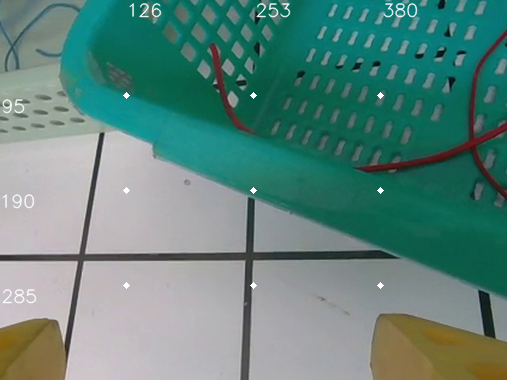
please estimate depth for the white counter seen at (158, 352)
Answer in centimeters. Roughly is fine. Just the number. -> 23
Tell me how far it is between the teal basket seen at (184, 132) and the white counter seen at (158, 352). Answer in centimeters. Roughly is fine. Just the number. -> 13
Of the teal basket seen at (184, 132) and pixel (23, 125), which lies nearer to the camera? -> teal basket seen at (184, 132)
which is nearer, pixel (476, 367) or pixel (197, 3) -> pixel (476, 367)
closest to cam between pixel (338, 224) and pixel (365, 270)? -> pixel (338, 224)
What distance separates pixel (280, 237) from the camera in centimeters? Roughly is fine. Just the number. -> 23
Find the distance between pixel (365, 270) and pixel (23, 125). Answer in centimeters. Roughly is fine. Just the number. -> 21
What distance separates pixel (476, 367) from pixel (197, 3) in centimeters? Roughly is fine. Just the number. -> 18
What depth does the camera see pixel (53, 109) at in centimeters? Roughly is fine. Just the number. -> 25
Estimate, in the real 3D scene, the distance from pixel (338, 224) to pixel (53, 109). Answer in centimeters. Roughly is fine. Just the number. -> 19
